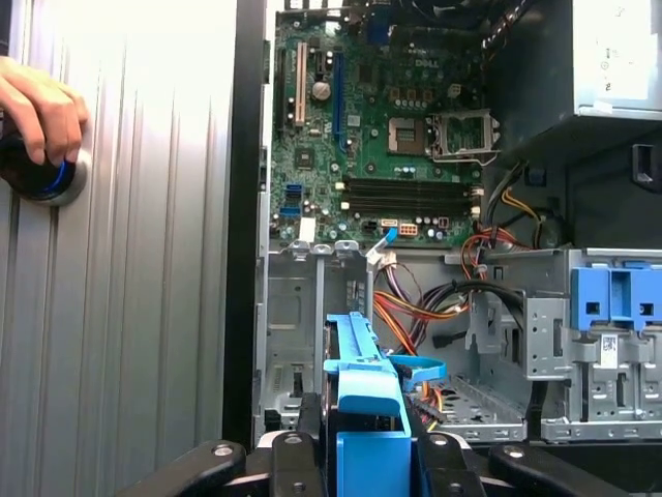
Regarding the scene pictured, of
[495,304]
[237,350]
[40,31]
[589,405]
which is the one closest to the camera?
[237,350]

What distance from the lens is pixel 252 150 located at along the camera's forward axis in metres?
0.277

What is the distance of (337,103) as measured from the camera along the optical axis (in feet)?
1.449

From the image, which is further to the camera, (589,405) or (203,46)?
(203,46)

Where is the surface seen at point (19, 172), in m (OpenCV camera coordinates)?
(-0.303, -0.079, 0.393)

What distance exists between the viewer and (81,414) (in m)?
0.426

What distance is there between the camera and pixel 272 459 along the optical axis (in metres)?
0.101

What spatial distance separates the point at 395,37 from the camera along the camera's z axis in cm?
45.2

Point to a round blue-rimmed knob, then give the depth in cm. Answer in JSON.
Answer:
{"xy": [46, 178], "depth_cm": 39.9}

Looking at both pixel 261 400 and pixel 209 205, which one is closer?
pixel 261 400

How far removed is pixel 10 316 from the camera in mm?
420

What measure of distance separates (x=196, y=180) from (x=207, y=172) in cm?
1.5

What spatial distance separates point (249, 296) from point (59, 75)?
1.191 ft

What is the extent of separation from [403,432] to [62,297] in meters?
0.434

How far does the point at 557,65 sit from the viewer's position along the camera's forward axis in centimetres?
33.8

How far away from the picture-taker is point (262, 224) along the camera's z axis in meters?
0.283

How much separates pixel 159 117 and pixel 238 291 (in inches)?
10.84

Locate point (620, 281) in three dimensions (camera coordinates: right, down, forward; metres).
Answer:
(0.218, 0.020, 0.305)
